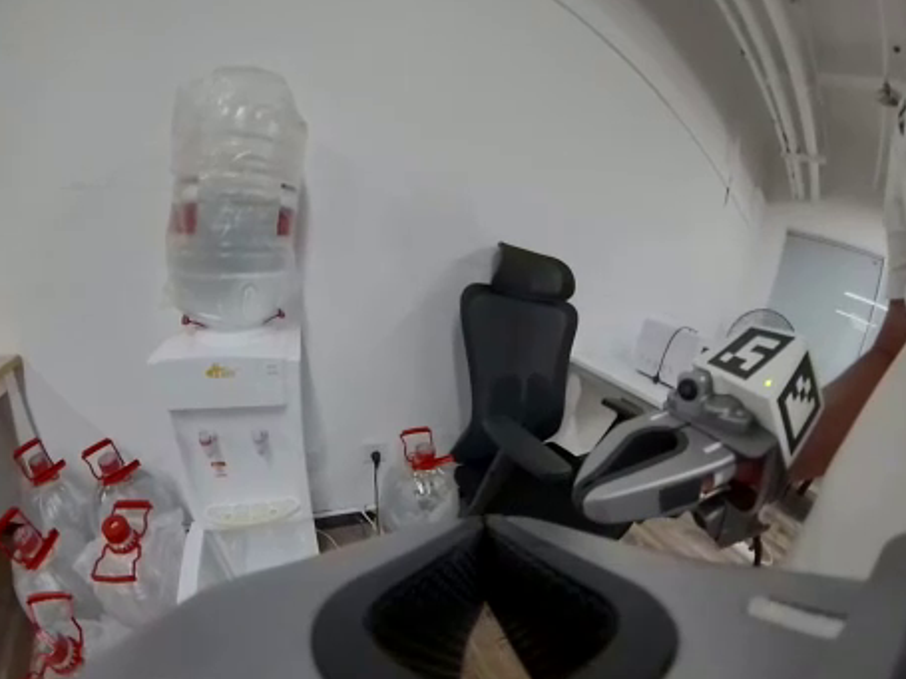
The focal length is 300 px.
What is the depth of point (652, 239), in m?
1.364
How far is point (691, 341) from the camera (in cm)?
110.4
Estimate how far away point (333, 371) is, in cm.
87.3
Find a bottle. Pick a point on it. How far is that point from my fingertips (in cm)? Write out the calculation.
Where the fingertips would meet: at (492, 513), depth ≈ 11.0 cm
Bottle: at (421, 492), depth ≈ 85.8 cm
Forward = object depth - fingertip depth = 85.8 - 11.0 = 74.8 cm
Right of the fingertips ≈ -15.9 cm
Down from the fingertips ≈ 30.0 cm
Distance = √(forward² + right² + down²) = √(74.8² + (-15.9)² + 30.0²) = 82.1 cm
